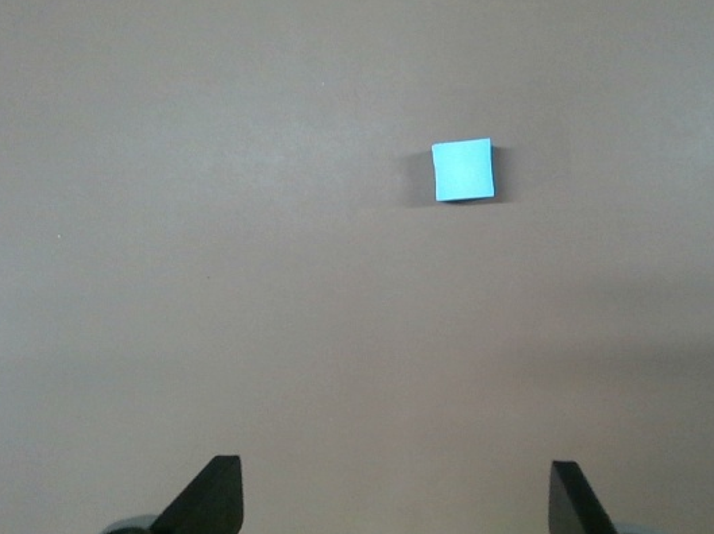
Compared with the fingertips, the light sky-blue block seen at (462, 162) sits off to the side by four centimetres to the right.
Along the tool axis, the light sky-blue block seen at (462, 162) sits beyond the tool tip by forty centimetres.
